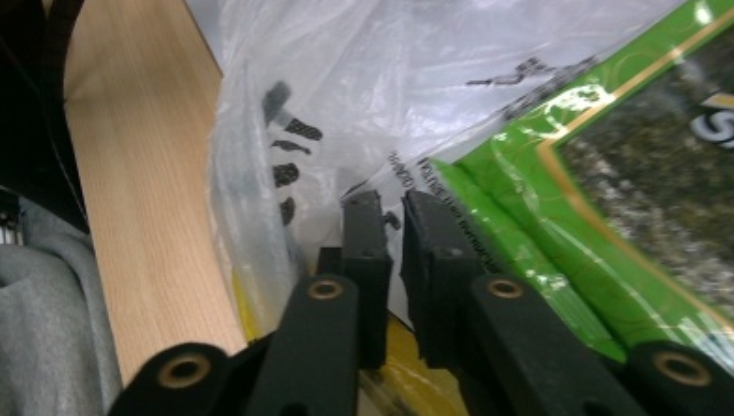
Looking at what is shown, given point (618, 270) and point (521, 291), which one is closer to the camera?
point (521, 291)

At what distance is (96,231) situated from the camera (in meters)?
0.20

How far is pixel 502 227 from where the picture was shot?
10.2 cm

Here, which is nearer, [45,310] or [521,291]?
[521,291]

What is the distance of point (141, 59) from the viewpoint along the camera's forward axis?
0.779 ft

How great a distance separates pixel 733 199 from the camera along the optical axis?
0.09 meters

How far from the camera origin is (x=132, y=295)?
18.1 centimetres

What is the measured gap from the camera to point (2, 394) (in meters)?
0.18

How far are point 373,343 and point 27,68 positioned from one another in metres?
0.32

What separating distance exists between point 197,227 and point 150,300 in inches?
1.46

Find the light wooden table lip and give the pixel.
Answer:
(141, 186)

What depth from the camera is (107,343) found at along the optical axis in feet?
0.60

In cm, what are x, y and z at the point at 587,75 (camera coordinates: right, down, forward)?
(5.8, -3.5, 10.7)

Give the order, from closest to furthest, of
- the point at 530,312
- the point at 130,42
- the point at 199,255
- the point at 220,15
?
the point at 530,312
the point at 199,255
the point at 220,15
the point at 130,42

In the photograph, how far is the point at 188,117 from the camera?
209 millimetres

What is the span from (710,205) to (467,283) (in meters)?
0.06

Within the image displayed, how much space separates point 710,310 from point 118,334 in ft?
0.67

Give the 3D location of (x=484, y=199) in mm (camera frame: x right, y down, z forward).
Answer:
(31, -2, 106)
